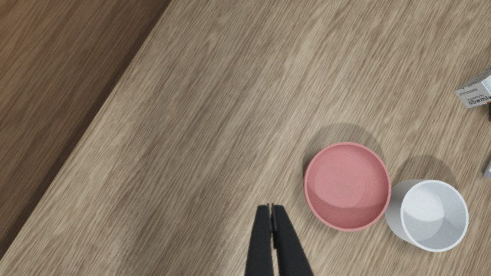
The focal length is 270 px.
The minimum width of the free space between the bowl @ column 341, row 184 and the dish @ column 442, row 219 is 15mm.
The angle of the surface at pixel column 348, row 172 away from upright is 90 deg.
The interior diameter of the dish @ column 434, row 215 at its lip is 98mm.
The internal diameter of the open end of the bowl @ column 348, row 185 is 126mm.
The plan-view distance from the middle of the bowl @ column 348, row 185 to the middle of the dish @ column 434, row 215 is 134mm.
